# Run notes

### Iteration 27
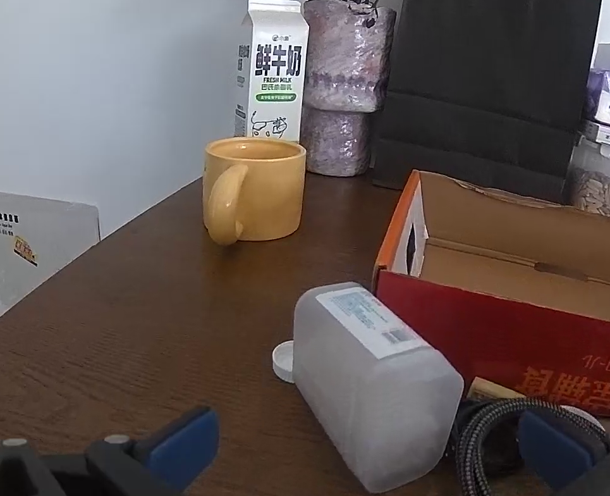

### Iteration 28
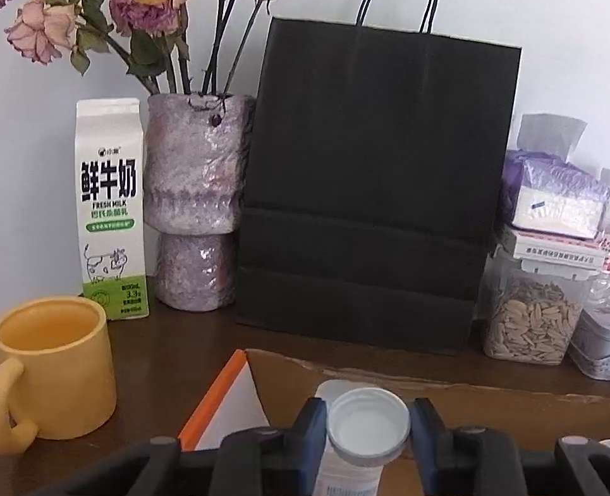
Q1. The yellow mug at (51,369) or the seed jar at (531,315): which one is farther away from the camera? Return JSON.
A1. {"estimate": "seed jar"}

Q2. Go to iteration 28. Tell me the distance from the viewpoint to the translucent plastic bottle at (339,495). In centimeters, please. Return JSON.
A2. {"estimate_cm": 21.5}

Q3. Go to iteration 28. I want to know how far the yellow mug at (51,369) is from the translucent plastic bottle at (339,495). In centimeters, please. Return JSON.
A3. {"estimate_cm": 20.8}

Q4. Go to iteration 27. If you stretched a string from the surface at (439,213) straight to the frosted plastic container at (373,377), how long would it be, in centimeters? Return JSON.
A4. {"estimate_cm": 29.4}

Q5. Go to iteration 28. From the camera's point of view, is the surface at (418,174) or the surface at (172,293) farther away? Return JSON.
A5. {"estimate": "surface at (172,293)"}

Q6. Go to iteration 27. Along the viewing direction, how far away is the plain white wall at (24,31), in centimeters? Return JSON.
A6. {"estimate_cm": 81.2}

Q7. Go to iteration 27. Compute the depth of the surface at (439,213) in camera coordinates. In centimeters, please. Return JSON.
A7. {"estimate_cm": 43.8}

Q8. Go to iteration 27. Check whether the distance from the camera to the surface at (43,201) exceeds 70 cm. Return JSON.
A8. {"estimate": true}

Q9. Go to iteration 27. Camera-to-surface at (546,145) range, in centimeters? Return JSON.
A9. {"estimate_cm": 54.5}

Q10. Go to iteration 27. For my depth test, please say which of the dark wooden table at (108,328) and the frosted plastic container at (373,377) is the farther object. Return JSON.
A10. {"estimate": "dark wooden table"}

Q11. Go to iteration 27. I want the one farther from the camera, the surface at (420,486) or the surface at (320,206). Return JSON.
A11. {"estimate": "surface at (320,206)"}

